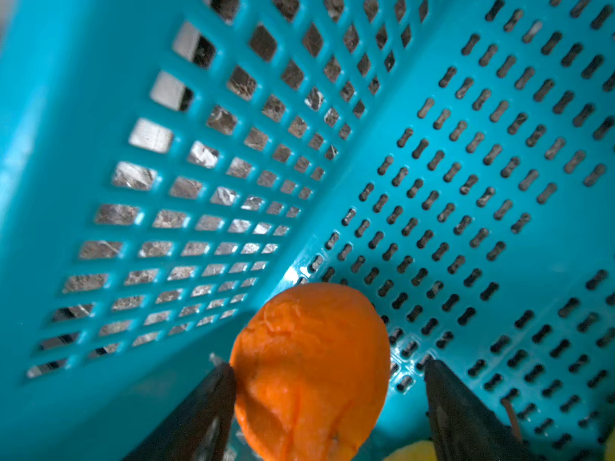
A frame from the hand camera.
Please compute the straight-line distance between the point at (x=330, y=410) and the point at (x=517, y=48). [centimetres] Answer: 15.4 cm
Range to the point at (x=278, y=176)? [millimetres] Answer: 101 mm
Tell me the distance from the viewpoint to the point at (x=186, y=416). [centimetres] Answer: 7.1 cm
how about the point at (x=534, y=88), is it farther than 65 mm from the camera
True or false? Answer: True
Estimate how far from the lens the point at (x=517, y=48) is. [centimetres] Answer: 10.1 cm
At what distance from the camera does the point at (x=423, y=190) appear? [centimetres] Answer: 11.9 cm
